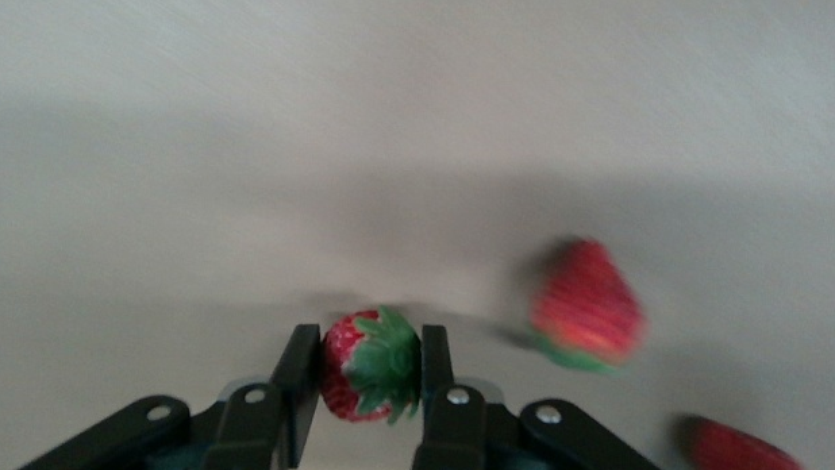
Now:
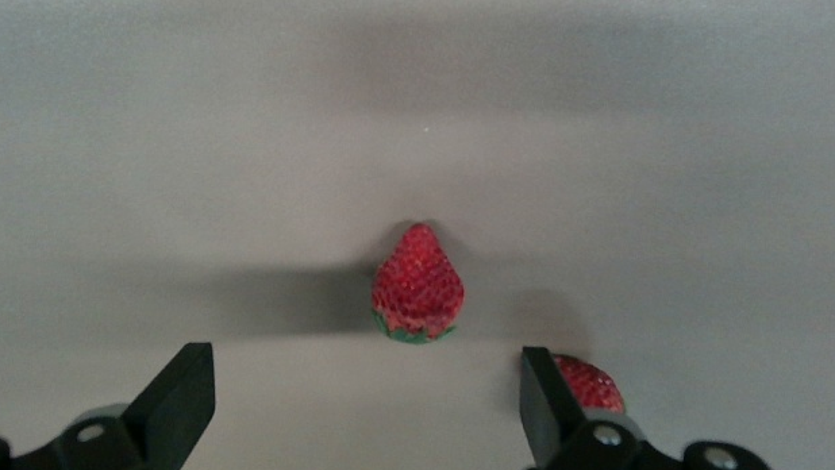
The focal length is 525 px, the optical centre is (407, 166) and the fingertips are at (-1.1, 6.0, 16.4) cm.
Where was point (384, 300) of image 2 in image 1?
[557, 311]
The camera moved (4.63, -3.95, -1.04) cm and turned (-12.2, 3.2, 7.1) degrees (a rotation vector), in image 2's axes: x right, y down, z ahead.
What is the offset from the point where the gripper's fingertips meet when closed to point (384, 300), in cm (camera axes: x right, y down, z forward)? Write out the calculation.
Same point in image 1: (557, 311)
Lens distortion: small
Without the rotation = (557, 311) rotated by (12.2, -3.2, -7.1) degrees = (531, 178)
Parallax in x = 531 - 384 = 147 px
Pixels from centre = 531 - 407 = 124 px
Depth = (focal length · move right - pixels from centre · move ahead) / parallax = (525 · 4.63 - 124 · (-1.04)) / 147 = (2430.75 - (-128.96)) / 147 = 2559.71 / 147 = 17.4 cm
Right of the camera = (x - centre x) · depth / focal length = (384 - 407) · 17.4 / 525 = -0.8 cm
Down from the camera = (y - centre y) · depth / focal length = (300 - 166) · 17.4 / 525 = 4.4 cm
Offset = (right, down, depth) - fingertips = (-0.8, 4.4, 17.4) - (-1.1, 6.0, 16.4) = (0.3, -1.6, 1.0) cm
If I closed now, would that point be between the fingertips? maybe
